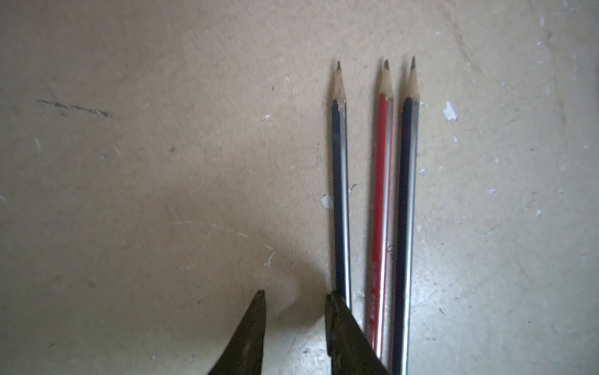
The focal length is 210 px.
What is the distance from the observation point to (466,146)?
102 mm

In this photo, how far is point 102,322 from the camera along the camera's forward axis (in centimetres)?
9.5

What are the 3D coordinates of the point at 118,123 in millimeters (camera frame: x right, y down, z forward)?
(-80, -26, 94)

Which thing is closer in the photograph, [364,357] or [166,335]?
[364,357]

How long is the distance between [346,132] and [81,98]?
119 millimetres

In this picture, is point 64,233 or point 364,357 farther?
point 64,233

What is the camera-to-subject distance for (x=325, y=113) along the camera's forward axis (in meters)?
0.10

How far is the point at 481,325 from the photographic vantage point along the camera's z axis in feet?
0.34

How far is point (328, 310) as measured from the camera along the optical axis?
0.10 metres

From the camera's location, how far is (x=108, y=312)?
95 mm

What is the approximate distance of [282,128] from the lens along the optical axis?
9.7 cm

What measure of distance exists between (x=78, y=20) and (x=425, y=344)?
0.21 meters

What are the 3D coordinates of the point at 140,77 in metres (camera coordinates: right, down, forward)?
(-0.070, -0.045, 0.094)

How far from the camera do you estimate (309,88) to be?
0.10 metres

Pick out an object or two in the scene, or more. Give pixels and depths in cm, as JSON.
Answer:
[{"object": "table", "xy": [129, 162], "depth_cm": 9.4}]

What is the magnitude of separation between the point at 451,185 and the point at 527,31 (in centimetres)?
8.0

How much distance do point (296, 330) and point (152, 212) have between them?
0.08 m
